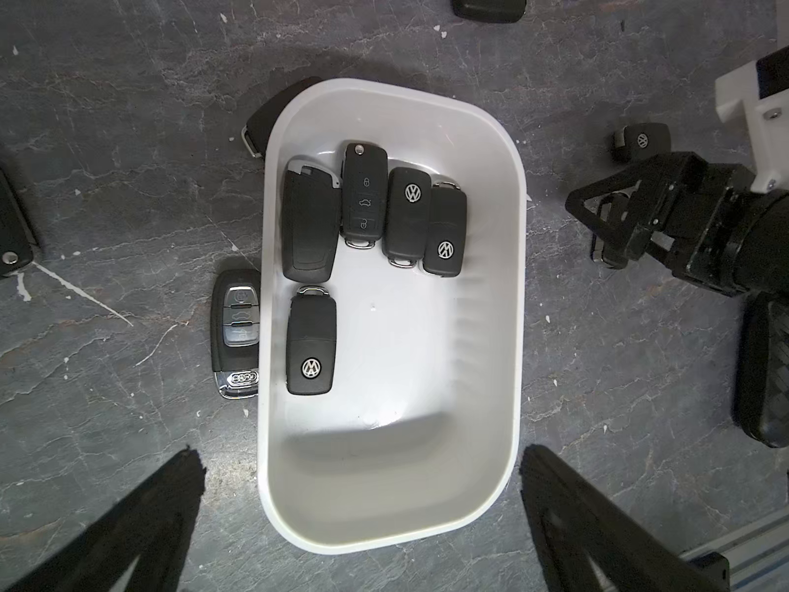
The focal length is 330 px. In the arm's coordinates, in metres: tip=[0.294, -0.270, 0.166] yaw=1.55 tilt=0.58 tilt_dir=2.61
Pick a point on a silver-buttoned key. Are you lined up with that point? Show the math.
Silver-buttoned key: at (233, 333)
Spot straight below the gripper: (301, 370)
Offset right in the image ≈ -0.043 m
Offset up in the image ≈ 0.024 m
Image right, in the arm's axes = (cos(yaw), sin(yaw)) = (cos(1.55), sin(1.55)) = (0.021, 1.000)
Image up, in the arm's axes = (-sin(yaw), cos(yaw)) = (-1.000, 0.021)
Move = offset right × image right + offset up × image up = -0.043 × (0.021, 1.000) + 0.024 × (-1.000, 0.021) = (-0.025, -0.042) m
New position = tip + move = (0.294, -0.270) + (-0.025, -0.042) = (0.269, -0.312) m
Length of the move = √((-0.025)² + (-0.042)²) = 0.049 m
Lined up (within 0.02 m)? 0.049 ≥ 0.02, so no
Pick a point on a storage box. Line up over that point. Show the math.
Storage box: at (484, 333)
Spot straight below the gripper: (301, 370)
Offset right in the image ≈ 0.132 m
Offset up in the image ≈ 0.021 m
Image right, in the arm's axes = (cos(yaw), sin(yaw)) = (cos(1.55), sin(1.55)) = (0.021, 1.000)
Image up, in the arm's axes = (-sin(yaw), cos(yaw)) = (-1.000, 0.021)
Move = offset right × image right + offset up × image up = 0.132 × (0.021, 1.000) + 0.021 × (-1.000, 0.021) = (-0.018, 0.132) m
New position = tip + move = (0.294, -0.270) + (-0.018, 0.132) = (0.276, -0.138) m
Length of the move = √((-0.018)² + 0.132²) = 0.133 m
Lined up to begin with (within 0.02 m)? 0.133 ≥ 0.02, so no
